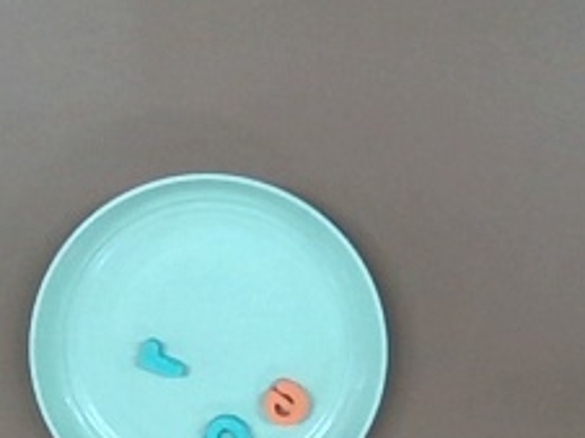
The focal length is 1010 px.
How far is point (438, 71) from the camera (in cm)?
56.1
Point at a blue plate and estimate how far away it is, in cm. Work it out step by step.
Pixel: (205, 291)
Endpoints: (49, 270), (366, 429)
Size in pixels = sqrt((366 - 49)^2 + (429 - 270)^2) = 355 px
Actual size: about 19.8 cm
Distance = focal length * actual size / size in pixels = 1010 * 19.8 / 355 = 56.3 cm
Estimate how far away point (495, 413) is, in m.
0.59
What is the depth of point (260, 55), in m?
0.56
